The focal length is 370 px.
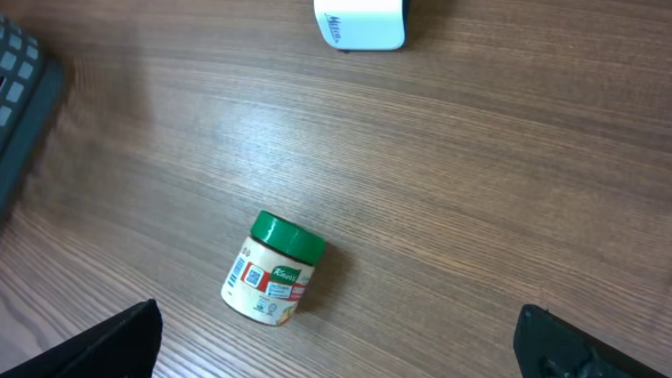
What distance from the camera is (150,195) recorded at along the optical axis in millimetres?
444

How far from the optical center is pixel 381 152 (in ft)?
1.198

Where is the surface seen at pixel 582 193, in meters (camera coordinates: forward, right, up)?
(0.301, 0.203, -0.004)

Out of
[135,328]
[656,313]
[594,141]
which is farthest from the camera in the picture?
[594,141]

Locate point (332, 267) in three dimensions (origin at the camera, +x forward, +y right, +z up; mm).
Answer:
(351, -3, -74)

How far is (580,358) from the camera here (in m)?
0.070

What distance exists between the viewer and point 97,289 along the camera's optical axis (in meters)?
0.433

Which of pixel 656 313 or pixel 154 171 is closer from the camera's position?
pixel 656 313

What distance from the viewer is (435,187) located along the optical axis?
0.340 m

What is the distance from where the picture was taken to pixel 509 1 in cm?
36.5

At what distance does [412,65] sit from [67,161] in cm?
47.3

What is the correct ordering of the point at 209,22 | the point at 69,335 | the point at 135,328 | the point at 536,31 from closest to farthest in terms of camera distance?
the point at 135,328, the point at 536,31, the point at 69,335, the point at 209,22

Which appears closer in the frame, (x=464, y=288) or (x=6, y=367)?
(x=464, y=288)

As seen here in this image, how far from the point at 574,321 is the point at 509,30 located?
10.55 inches

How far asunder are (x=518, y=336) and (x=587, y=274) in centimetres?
24.5

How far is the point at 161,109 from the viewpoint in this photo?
0.476 m

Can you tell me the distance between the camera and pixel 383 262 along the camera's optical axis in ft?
1.107

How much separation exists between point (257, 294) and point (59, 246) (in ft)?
1.105

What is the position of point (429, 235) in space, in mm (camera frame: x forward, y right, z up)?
(331, 84, -42)

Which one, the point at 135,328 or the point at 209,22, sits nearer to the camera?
the point at 135,328

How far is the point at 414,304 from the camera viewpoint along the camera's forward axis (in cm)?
32.0

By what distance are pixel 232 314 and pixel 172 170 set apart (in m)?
0.188

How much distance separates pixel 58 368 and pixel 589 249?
33.6 centimetres
